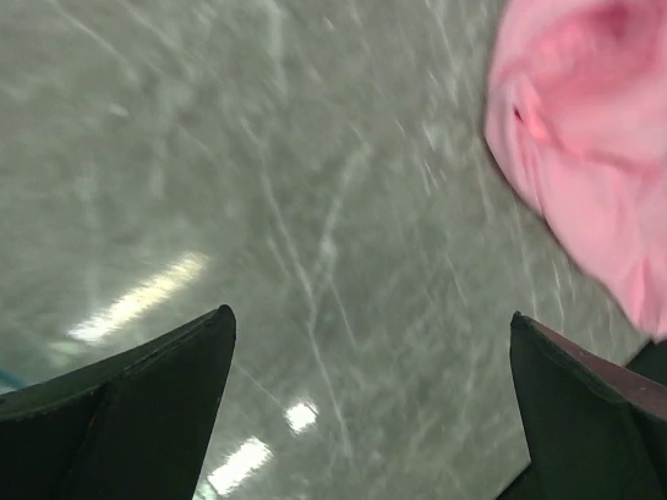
Ignoring left-right and up-down, how far ahead of the fingers along the tool axis is the pink cloth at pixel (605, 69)?

roughly 37.2 cm

Is the target, the pink cloth, left or right of where the fingers are?

right

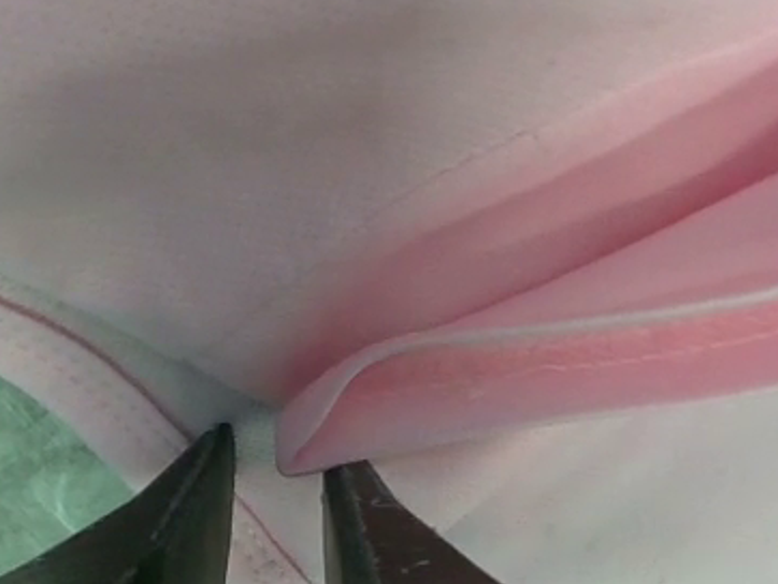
Ignoring left-right and up-down, how far ahead of the fingers along the tool axis is the pink cloth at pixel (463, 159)?

roughly 2.6 cm

Is the target, the pink cloth, left or right of where the fingers are?

right

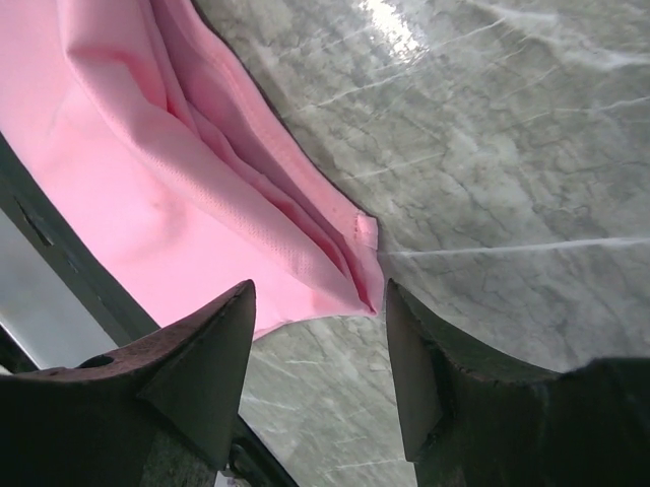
Ignoring left-right and up-down, how far ahead of the fingers along the tool axis is the pink cloth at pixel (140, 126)?

roughly 4.5 cm

Is the target, the pink cloth, left or right of where the fingers are?

left

